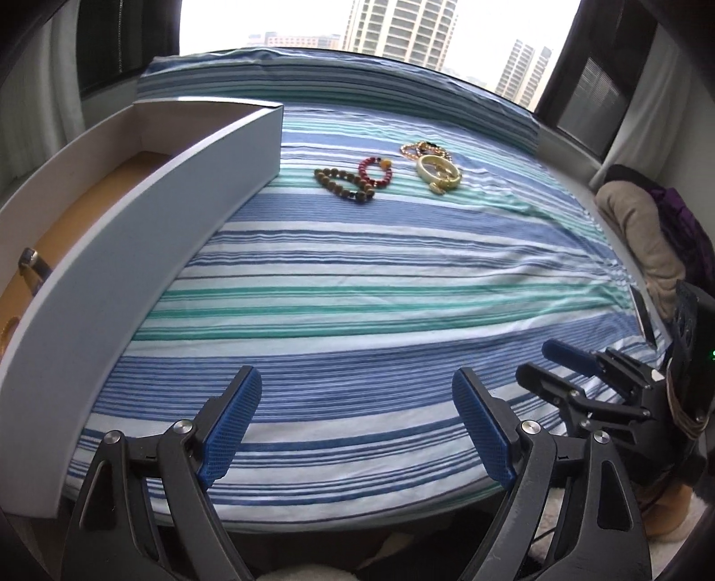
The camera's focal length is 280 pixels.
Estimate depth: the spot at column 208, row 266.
Approximately 23.1 cm.
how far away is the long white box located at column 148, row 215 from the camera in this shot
Approximately 15.4 cm.
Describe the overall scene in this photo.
A gripper with two blue-padded black fingers reaches over a striped cloth, where several bracelets lie grouped near the far side. A long, open white box stands on the left, and another black gripper-like device with blue pads is on the right. Tall buildings can be seen through the window behind.
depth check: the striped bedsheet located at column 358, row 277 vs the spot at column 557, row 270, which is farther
The spot at column 557, row 270.
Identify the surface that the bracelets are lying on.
They are lying on a cloth with blue, white and green stripes.
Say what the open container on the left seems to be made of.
It seems to be made of cardboard or a similar stiff board.
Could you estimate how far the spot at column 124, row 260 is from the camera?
Approximately 14.5 cm.
